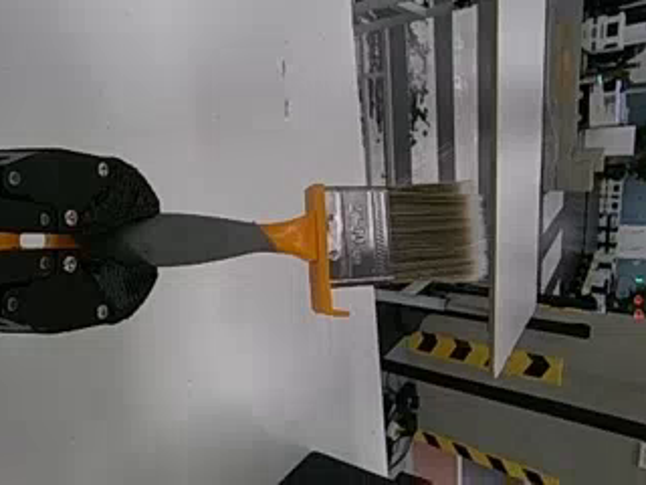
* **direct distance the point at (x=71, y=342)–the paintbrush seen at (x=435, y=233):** 0.23 metres
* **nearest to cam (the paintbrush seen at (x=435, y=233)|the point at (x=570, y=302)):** The paintbrush seen at (x=435, y=233)
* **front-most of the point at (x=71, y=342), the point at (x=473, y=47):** The point at (x=71, y=342)
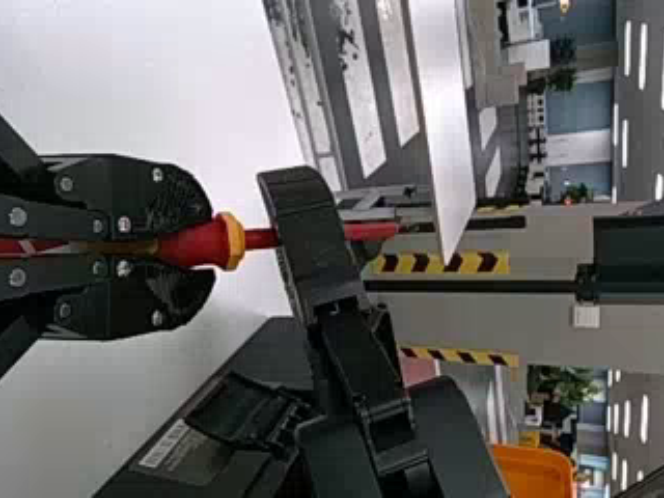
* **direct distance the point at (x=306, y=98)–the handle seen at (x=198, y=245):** 1.95 metres
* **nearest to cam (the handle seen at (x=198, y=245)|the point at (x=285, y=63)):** The handle seen at (x=198, y=245)
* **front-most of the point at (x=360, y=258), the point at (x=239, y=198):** The point at (x=239, y=198)
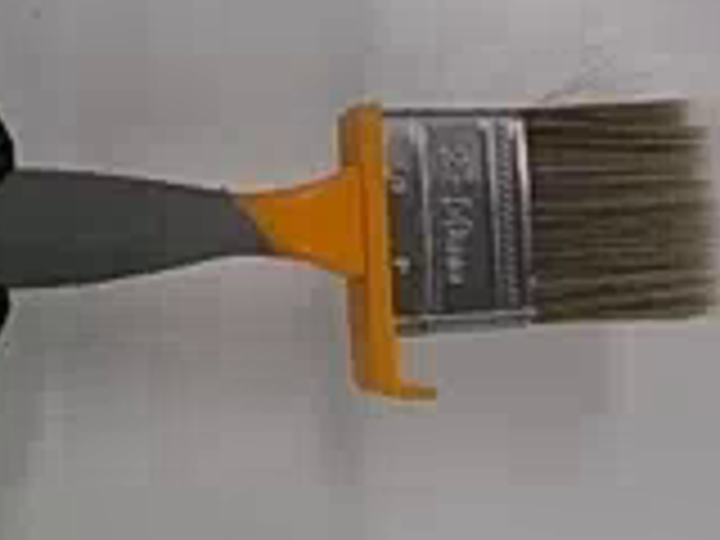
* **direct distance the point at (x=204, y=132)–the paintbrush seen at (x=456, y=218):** 0.08 metres
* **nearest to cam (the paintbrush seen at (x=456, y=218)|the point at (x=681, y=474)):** The paintbrush seen at (x=456, y=218)
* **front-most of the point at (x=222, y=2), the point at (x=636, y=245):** The point at (x=636, y=245)
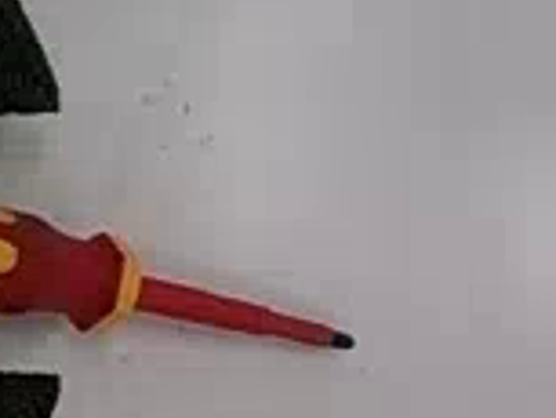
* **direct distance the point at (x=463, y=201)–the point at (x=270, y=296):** 0.12 metres
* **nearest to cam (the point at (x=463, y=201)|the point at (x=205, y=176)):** The point at (x=205, y=176)
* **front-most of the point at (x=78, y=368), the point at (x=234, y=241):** The point at (x=78, y=368)
